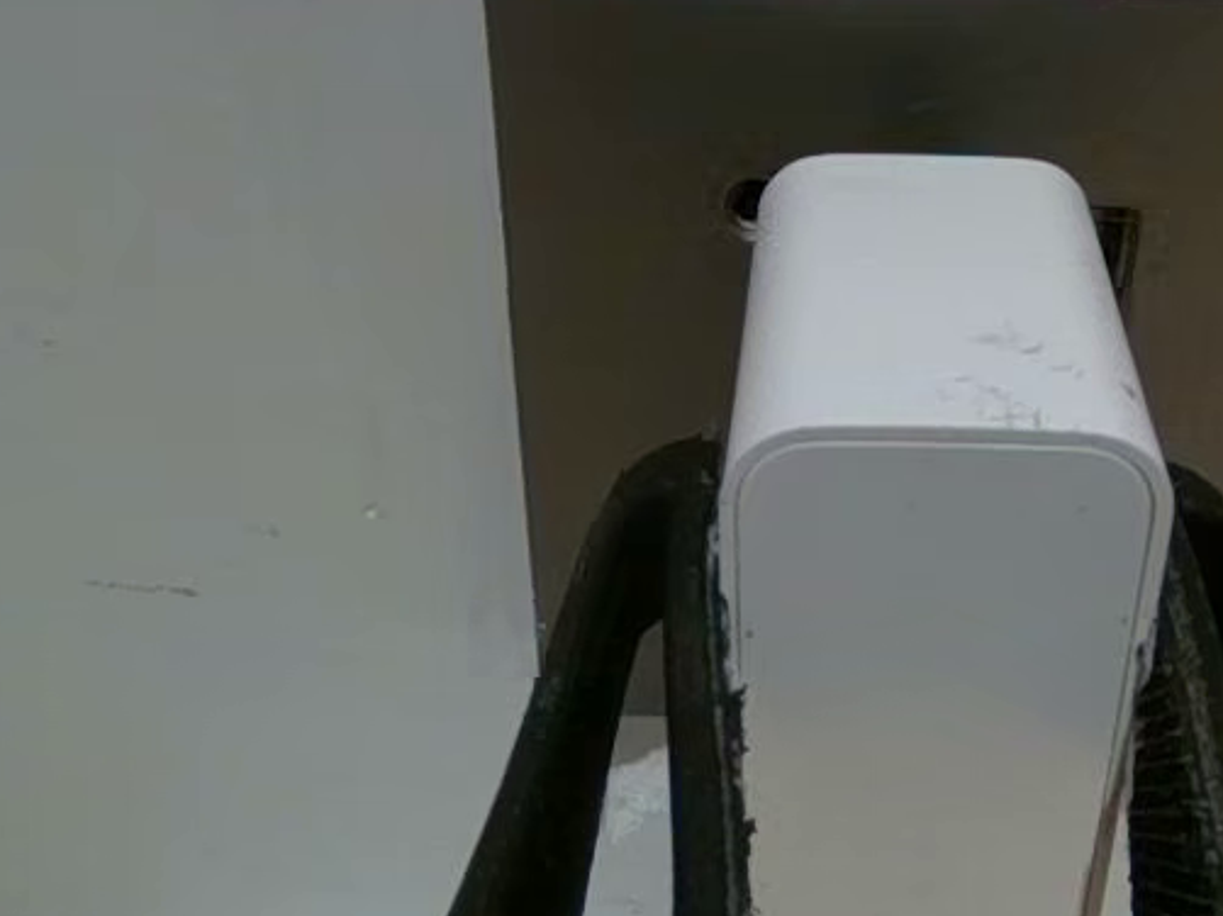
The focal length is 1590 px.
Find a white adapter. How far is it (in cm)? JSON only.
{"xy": [946, 476], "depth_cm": 10.2}
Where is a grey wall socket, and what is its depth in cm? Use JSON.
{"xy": [688, 69], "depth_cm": 14.5}
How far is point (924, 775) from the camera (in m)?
0.117
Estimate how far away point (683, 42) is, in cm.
14.3
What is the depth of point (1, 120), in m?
0.158
